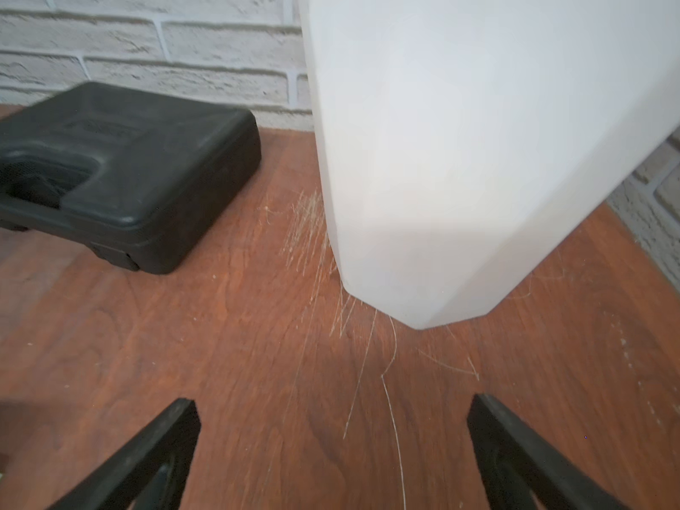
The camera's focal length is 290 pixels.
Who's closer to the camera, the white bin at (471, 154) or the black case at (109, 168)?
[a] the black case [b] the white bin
b
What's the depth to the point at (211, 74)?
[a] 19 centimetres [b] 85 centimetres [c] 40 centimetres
c
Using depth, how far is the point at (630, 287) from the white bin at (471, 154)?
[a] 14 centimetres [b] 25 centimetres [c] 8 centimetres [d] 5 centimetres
b
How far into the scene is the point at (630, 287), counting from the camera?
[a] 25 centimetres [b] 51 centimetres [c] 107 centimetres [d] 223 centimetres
a
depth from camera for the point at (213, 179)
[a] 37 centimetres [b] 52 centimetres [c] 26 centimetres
c
